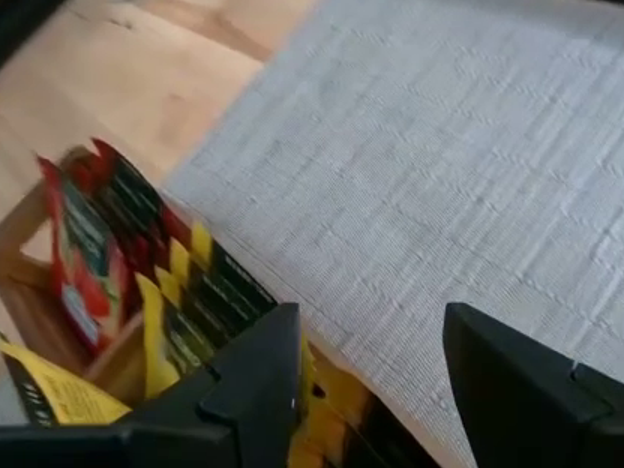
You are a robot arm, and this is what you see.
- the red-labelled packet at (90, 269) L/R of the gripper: Left
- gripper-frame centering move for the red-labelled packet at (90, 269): Left 10.3 cm, down 2.0 cm
